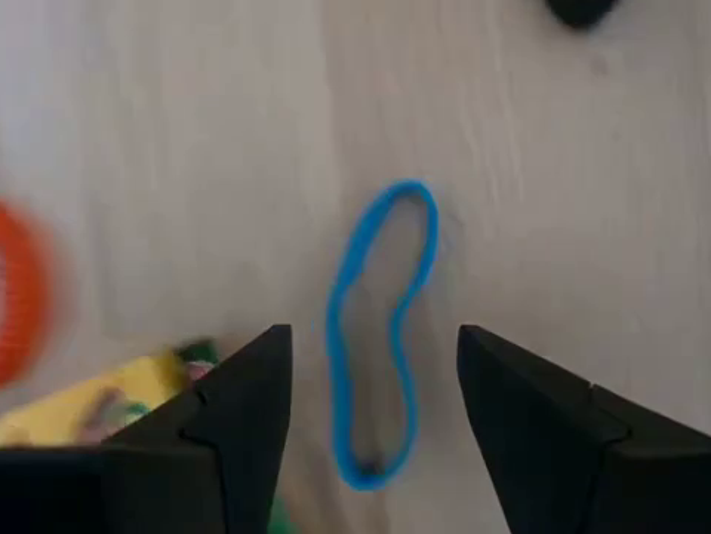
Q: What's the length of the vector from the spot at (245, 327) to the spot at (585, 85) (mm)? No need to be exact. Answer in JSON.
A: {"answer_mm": 109}
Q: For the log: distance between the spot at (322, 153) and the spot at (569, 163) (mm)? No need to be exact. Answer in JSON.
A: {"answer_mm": 64}
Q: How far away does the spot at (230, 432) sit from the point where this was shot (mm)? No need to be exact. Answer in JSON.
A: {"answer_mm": 62}
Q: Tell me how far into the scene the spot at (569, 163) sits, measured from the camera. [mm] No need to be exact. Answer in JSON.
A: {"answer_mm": 126}
